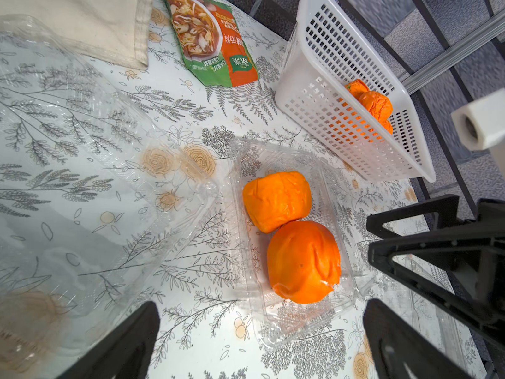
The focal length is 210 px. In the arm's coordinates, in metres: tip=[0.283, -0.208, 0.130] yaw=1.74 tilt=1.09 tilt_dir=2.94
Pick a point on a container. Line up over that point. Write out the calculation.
Container: pixel (286, 319)
Going straight down, the gripper lands at: (180, 311)
Gap right in the image ≈ 0.116 m
Gap up in the image ≈ -0.006 m
Image right, in the arm's axes = (cos(yaw), sin(yaw)) = (cos(1.74), sin(1.74)) = (-0.168, 0.986)
Image up, in the arm's axes = (-sin(yaw), cos(yaw)) = (-0.986, -0.168)
Move = gap right * image right + gap up * image up = 0.116 * (-0.168, 0.986) + (-0.006) * (-0.986, -0.168) = (-0.014, 0.115) m
New position = tip + move = (0.283, -0.208) + (-0.014, 0.115) = (0.269, -0.093) m
Distance to move = sqrt((-0.014)^2 + 0.115^2) = 0.116 m
Already lined up (within 0.02 m)? 0.116 >= 0.02, so no
